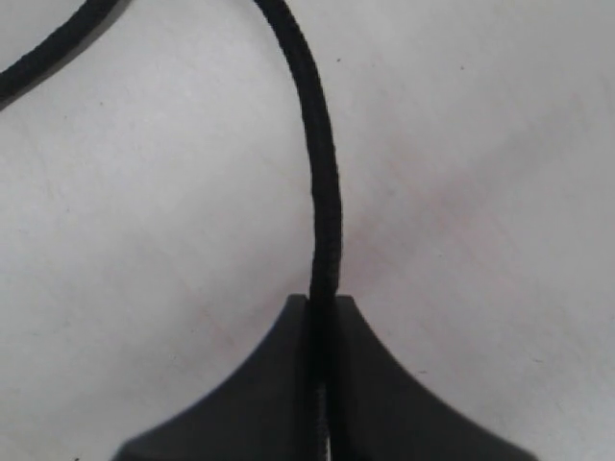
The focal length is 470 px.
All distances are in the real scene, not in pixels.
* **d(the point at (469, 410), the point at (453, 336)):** 3.0 cm
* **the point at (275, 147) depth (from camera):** 15.3 cm
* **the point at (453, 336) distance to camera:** 17.0 cm
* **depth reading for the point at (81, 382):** 16.0 cm
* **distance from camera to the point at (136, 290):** 15.7 cm
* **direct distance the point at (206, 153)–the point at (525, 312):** 12.5 cm
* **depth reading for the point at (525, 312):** 17.1 cm
